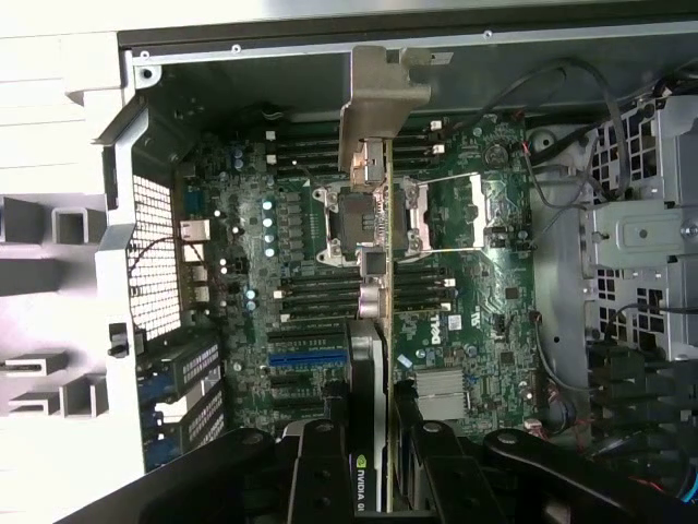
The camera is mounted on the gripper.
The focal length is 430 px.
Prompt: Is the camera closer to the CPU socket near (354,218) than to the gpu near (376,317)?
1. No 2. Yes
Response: 1

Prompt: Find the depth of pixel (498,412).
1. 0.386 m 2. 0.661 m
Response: 1

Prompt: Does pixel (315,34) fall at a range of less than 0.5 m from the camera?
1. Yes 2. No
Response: 1

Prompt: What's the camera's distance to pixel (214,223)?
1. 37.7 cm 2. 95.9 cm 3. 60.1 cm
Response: 1

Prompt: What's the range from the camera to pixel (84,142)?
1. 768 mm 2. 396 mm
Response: 2

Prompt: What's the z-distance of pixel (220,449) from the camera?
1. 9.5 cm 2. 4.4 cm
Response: 1

